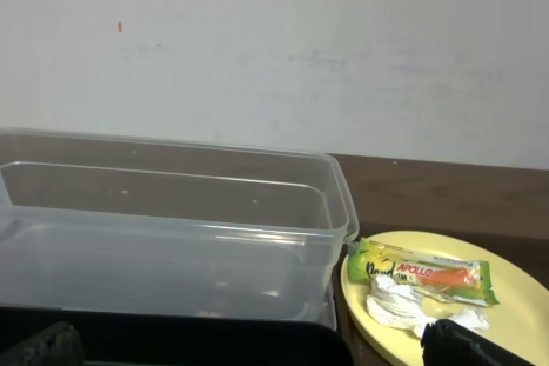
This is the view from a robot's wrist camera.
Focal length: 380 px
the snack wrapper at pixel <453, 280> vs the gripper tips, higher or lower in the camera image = higher
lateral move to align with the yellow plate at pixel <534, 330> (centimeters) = 24 right
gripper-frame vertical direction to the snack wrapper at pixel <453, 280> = down
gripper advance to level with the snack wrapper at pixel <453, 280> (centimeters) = 21
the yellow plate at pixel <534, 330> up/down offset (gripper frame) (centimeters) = 16 down
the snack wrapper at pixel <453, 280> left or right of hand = right
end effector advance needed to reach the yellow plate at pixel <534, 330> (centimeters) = 17
